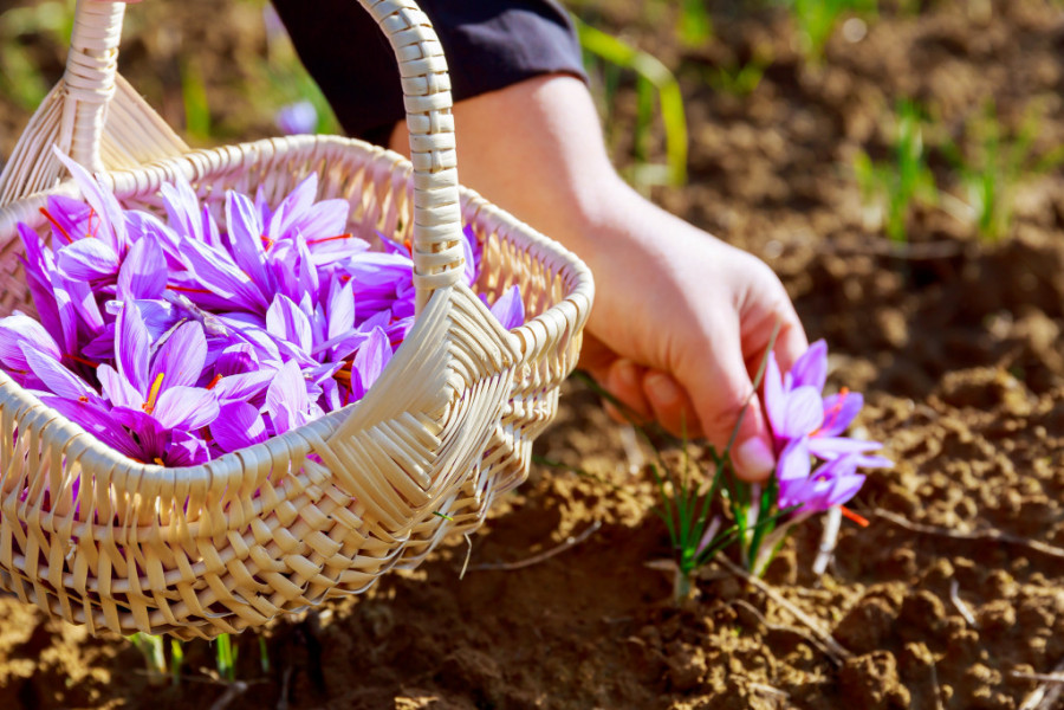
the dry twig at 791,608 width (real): 0.3 centimetres
